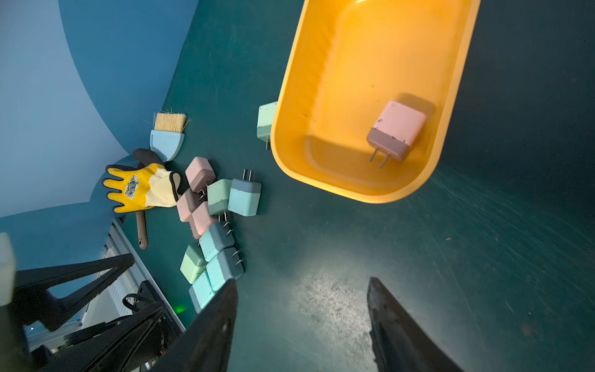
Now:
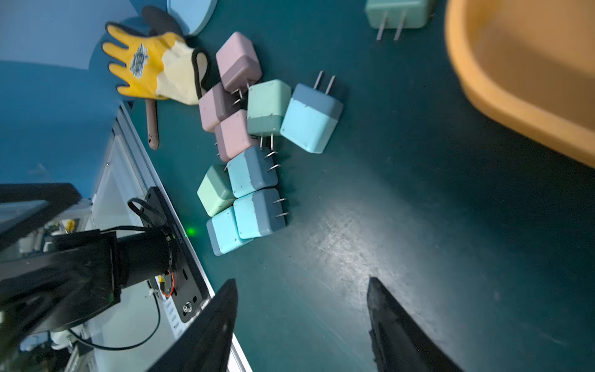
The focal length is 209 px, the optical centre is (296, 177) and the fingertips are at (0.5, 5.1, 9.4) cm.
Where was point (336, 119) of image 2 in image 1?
[258, 193]
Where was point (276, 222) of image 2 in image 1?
[235, 269]
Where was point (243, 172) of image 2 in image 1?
[209, 241]
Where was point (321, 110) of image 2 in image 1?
[246, 191]
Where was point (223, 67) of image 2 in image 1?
[190, 178]
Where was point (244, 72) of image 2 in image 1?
[203, 178]
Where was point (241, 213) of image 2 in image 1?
[212, 271]
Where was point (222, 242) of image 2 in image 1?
[201, 300]
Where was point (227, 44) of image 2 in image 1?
[192, 164]
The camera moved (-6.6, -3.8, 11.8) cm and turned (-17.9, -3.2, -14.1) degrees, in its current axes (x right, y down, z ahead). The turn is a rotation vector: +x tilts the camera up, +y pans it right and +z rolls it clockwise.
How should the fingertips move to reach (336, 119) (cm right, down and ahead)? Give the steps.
Same point in image 1: (258, 193)
Lens distortion: small
With the camera's turn undone = (258, 193) rotated by (17.9, 3.2, 14.1) degrees = (274, 119)
Disparity in x = 274 − 336 = -62 px
Pixels from centre = 274 − 296 = -22 px
Depth = (focal length × move right − pixels from centre × move ahead) ÷ disparity = (209 × (-6.6) − (-22) × 11.8) ÷ (-62) = (-1379.4 − (-259.6)) ÷ (-62) = -1119.8 ÷ (-62) = 18.1 cm
Right of the camera ≈ 3.5 cm
Down from the camera ≈ -4.7 cm
Offset = (right, down, depth) − fingertips = (3.5, -4.7, 18.1) − (0.5, 5.1, 9.4) = (3.0, -9.8, 8.7) cm
If I closed now, would that point be between the fingertips? no
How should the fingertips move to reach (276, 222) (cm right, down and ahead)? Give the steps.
Same point in image 1: (235, 269)
Lens distortion: small, but non-square pixels can throw off triangulation
Depth by eye ≈ 20.6 cm
Right of the camera ≈ -2.0 cm
Down from the camera ≈ 4.2 cm
Offset = (right, down, depth) − fingertips = (-2.0, 4.2, 20.6) − (0.5, 5.1, 9.4) = (-2.5, -0.9, 11.2) cm
If I closed now, would that point be between the fingertips? no
